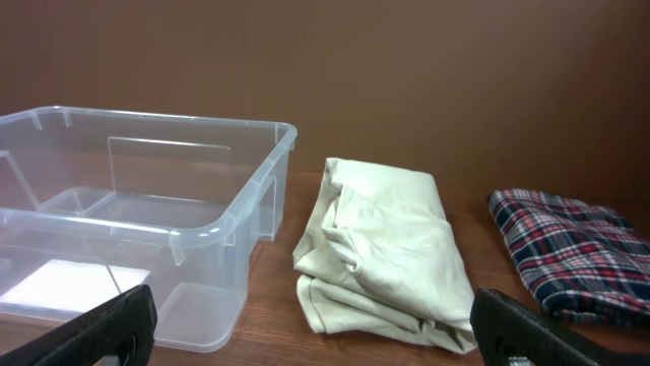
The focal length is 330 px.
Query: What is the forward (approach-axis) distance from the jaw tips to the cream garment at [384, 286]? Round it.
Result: About 15 centimeters along the axis.
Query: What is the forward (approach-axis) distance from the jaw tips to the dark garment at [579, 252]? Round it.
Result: About 23 centimeters along the axis.
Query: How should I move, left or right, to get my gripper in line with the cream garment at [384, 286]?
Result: Right!
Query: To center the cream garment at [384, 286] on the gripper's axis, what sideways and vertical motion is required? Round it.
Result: Move the gripper 5 centimeters right and 13 centimeters down.
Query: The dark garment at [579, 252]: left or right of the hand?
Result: Right!
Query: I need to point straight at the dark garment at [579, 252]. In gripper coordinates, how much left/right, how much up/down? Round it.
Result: The in-plane displacement from the gripper axis to the dark garment at [579, 252] amounts to 28 centimeters right and 15 centimeters down.
